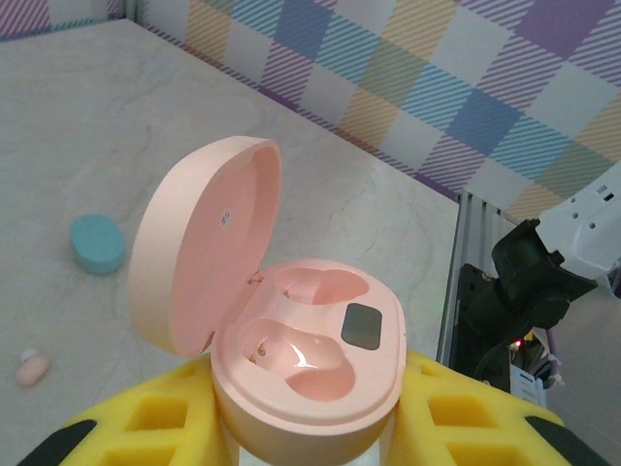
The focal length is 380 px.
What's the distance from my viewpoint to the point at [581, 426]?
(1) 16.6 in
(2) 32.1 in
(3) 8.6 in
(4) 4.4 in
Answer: (1)
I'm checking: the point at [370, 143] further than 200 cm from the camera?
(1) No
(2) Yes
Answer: (1)
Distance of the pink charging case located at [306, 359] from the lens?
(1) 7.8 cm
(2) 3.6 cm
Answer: (1)
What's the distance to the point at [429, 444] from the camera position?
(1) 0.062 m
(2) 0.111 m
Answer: (1)
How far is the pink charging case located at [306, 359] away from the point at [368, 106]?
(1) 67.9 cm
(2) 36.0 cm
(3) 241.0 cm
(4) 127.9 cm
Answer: (1)
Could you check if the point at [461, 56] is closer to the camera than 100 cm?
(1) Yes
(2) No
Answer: (1)
